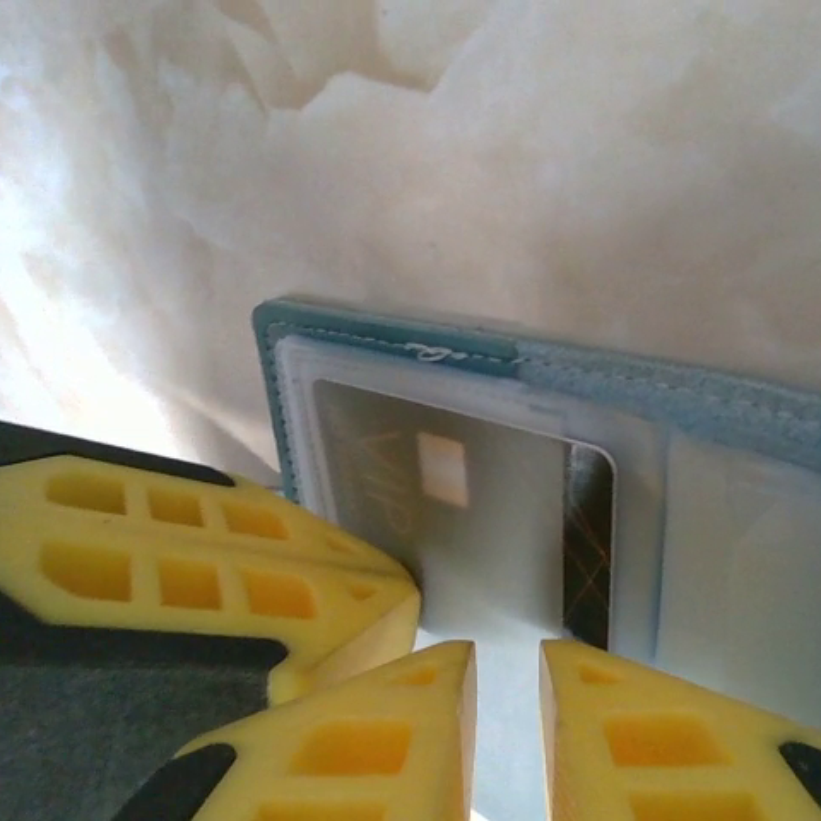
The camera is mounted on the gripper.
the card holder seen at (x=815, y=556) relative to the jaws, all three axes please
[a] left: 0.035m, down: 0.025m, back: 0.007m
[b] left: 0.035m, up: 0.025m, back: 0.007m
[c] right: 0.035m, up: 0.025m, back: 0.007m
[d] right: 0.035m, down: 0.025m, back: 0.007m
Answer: c
